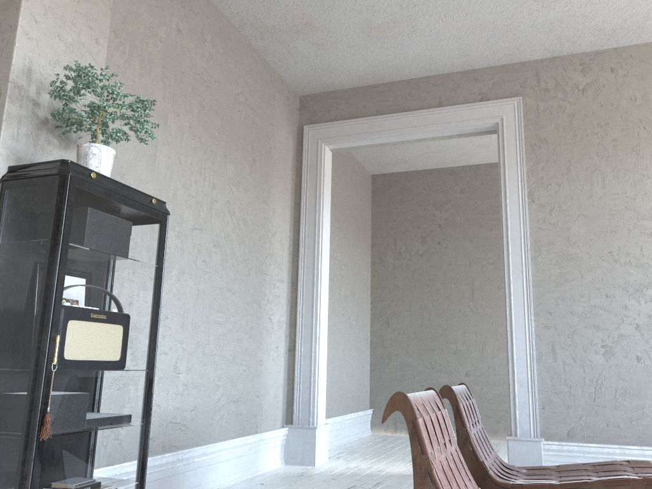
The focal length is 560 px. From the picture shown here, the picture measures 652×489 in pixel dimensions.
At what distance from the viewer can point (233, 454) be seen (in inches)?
153

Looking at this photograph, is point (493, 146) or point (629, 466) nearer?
point (629, 466)

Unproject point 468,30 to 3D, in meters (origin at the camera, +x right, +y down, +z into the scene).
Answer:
(0.90, -1.63, 4.28)

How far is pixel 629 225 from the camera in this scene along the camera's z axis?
4.17 metres

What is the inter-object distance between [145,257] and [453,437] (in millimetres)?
1391

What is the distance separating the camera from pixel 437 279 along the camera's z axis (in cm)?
695

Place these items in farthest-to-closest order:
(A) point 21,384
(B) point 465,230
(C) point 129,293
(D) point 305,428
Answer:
1. (B) point 465,230
2. (D) point 305,428
3. (C) point 129,293
4. (A) point 21,384

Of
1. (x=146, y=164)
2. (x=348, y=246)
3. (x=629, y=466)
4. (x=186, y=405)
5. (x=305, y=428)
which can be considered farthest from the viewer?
(x=348, y=246)

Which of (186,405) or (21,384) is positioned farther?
(186,405)

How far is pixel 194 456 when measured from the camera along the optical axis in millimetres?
3440

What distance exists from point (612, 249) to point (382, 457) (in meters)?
2.65

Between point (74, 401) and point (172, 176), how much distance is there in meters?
1.85

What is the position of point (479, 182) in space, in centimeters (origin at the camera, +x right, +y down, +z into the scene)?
(161, -77, 702)

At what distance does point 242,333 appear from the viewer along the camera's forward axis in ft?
13.6

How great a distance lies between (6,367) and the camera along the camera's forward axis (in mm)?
1811

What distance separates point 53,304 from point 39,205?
1.15 ft

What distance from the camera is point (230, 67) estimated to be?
4.18m

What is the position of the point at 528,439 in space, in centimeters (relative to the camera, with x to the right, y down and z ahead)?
(127, 140, 404)

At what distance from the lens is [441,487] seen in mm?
1662

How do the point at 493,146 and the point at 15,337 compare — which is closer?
the point at 15,337

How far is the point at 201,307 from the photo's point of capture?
3.67 meters

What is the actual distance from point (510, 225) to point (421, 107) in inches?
51.9

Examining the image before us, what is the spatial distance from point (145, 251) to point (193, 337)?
56.5 inches
